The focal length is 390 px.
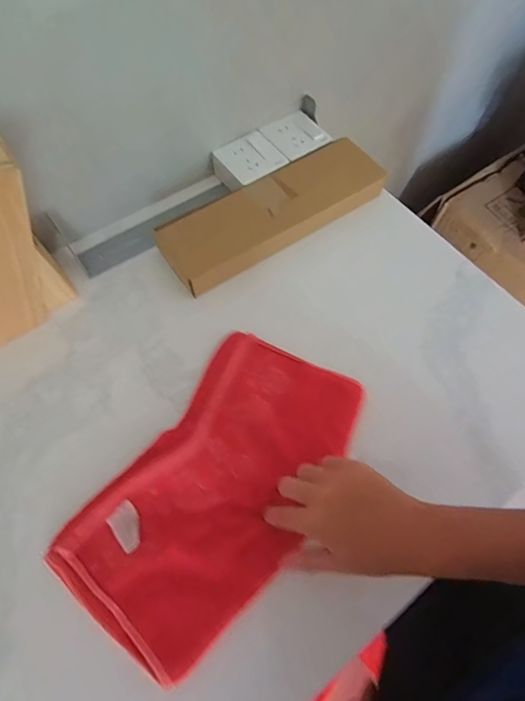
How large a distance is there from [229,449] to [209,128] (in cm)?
47.5

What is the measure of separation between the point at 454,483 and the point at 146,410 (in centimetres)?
36.0

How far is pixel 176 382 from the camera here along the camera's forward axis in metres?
0.466

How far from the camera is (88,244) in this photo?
56.6cm

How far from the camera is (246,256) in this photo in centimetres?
52.6

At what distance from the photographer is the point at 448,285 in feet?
1.732

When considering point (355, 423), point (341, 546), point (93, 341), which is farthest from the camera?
point (93, 341)

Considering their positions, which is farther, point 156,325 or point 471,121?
point 471,121

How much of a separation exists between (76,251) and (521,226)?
988 millimetres

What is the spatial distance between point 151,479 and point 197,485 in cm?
4.9

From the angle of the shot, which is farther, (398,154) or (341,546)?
(398,154)

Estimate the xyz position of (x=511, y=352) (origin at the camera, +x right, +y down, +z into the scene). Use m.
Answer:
(0.313, 0.003, 0.487)

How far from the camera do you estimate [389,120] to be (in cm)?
108.6

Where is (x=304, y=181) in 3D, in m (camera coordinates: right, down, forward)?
(0.061, -0.246, 0.563)

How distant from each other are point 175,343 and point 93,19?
0.440m

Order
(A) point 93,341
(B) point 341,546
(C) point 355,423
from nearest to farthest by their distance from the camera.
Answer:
(B) point 341,546, (C) point 355,423, (A) point 93,341

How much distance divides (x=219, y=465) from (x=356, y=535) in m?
0.152

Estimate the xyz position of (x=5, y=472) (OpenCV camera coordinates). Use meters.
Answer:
(-0.274, 0.130, 0.412)

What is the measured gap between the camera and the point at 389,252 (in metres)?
0.535

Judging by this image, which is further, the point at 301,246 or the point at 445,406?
the point at 301,246

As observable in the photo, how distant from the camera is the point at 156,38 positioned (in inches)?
20.56

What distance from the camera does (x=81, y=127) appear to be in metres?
0.554

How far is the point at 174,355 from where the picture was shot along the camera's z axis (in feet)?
1.586
